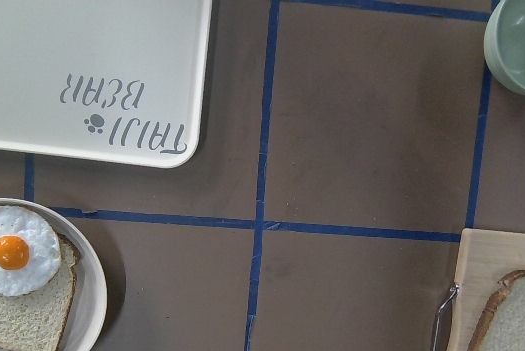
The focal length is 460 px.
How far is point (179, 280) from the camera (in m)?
0.50
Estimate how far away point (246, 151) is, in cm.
49.0
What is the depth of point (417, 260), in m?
0.52
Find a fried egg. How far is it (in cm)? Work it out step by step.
Pixel: (13, 244)
Edge pixels: (14, 206), (14, 295)
Apparent span = 295 - 206 = 89 px
Actual span ≈ 9.0 cm
Depth = focal length × actual span / apparent span = 460 × 9.0 / 89 = 46.5 cm
